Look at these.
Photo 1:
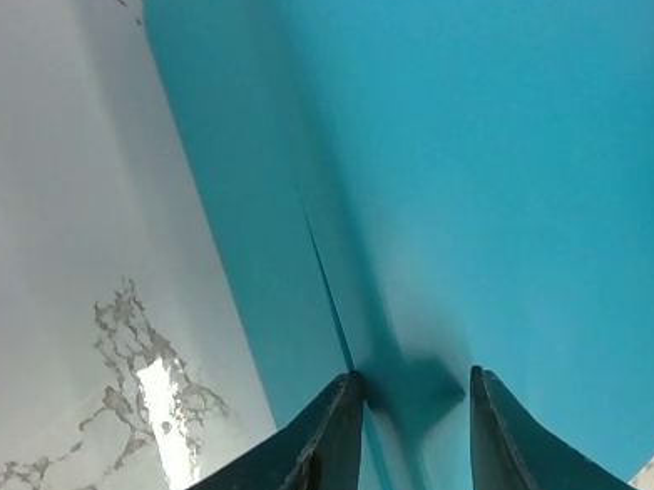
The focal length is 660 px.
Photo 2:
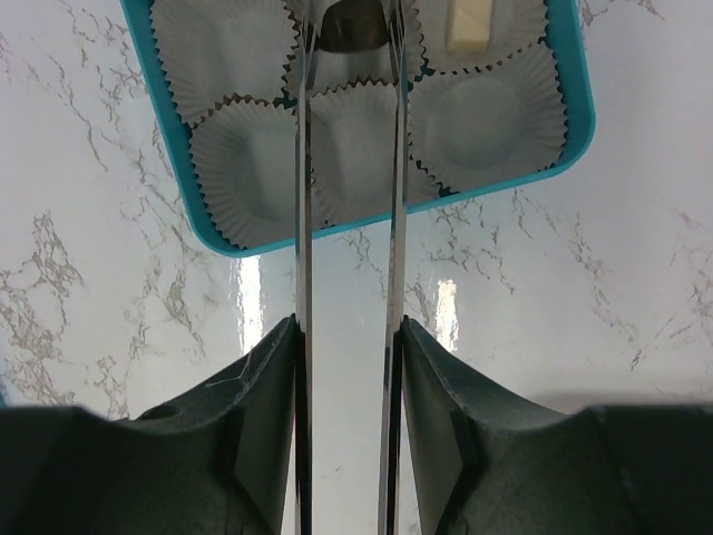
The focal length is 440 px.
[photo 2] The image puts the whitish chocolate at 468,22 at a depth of 22 centimetres.
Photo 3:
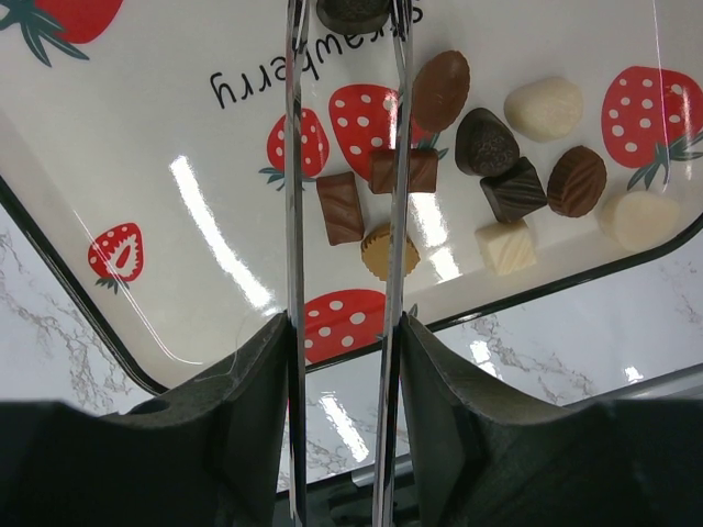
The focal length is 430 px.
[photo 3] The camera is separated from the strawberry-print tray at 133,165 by 23 centimetres.
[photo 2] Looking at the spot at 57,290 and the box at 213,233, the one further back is the spot at 57,290.
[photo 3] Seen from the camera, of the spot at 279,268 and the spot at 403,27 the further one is the spot at 279,268.
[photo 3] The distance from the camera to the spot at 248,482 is 8 centimetres.
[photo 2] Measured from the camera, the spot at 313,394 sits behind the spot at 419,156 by 5 centimetres.
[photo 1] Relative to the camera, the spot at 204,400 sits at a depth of 19 centimetres.
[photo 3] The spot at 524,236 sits 23 centimetres from the camera.
